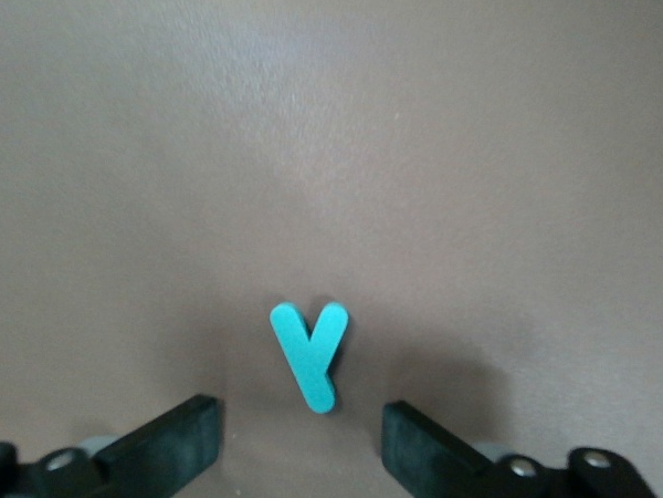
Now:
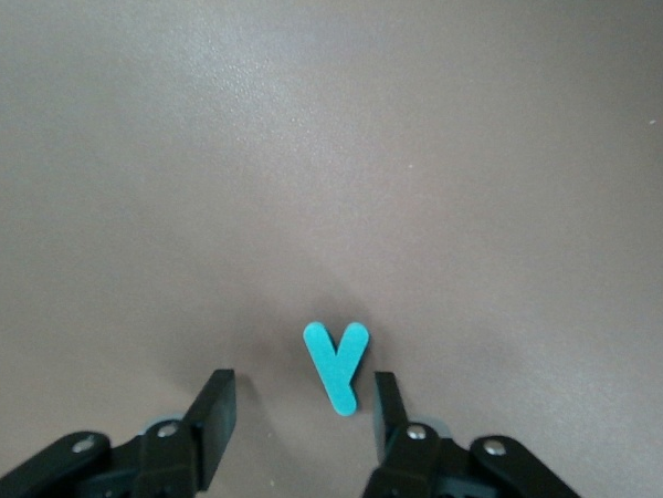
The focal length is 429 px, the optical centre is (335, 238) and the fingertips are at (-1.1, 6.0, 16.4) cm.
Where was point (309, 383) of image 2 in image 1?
[277, 374]
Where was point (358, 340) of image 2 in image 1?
[336, 323]
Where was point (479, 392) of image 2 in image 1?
[481, 383]
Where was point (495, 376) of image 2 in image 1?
[500, 365]
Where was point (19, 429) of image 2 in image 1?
out of view
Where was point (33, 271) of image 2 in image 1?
out of view
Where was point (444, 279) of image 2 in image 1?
[439, 249]
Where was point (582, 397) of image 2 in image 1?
[606, 389]
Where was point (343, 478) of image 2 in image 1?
[322, 487]
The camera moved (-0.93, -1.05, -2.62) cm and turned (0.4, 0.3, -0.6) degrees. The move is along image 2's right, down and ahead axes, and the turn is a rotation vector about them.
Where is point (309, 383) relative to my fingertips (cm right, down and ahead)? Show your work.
Same point in image 1: (277, 374)
Lens distortion: small
Corrected for the turn = (277, 374) rotated by (-0.4, -0.3, 0.6) degrees = (273, 377)
Parallax in x = 273 - 309 = -36 px
Pixels from centre = 273 - 335 = -62 px
Depth = (focal length * move right - pixels from centre * move ahead) / parallax = (429 * (-0.93) - (-62) * (-2.62)) / (-36) = (-398.97 - 162.44) / (-36) = -561.41 / (-36) = 15.6 cm
Right of the camera = (x - centre x) * depth / focal length = (309 - 335) * 15.6 / 429 = -0.9 cm
Down from the camera = (y - centre y) * depth / focal length = (383 - 238) * 15.6 / 429 = 5.3 cm
From the fingertips = (right, down, depth) - fingertips = (-0.9, 5.3, 15.6) - (-1.1, 6.0, 16.4) = (0.2, -0.7, -0.8) cm
Between the fingers? yes
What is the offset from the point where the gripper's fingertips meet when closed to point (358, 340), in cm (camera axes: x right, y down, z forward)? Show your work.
Same point in image 1: (336, 323)
Lens distortion: small
Corrected for the turn = (336, 323) rotated by (-0.4, -0.3, 0.6) degrees = (333, 326)
Parallax in x = 333 - 358 = -25 px
Pixels from centre = 333 - 335 = -2 px
Depth = (focal length * move right - pixels from centre * move ahead) / parallax = (429 * (-0.93) - (-2) * (-2.62)) / (-25) = (-398.97 - 5.24) / (-25) = -404.21 / (-25) = 16.2 cm
Right of the camera = (x - centre x) * depth / focal length = (358 - 335) * 16.2 / 429 = 0.9 cm
Down from the camera = (y - centre y) * depth / focal length = (340 - 238) * 16.2 / 429 = 3.9 cm
From the fingertips = (right, down, depth) - fingertips = (0.9, 3.9, 16.2) - (-1.1, 6.0, 16.4) = (2.0, -2.1, -0.2) cm
Between the fingers? no
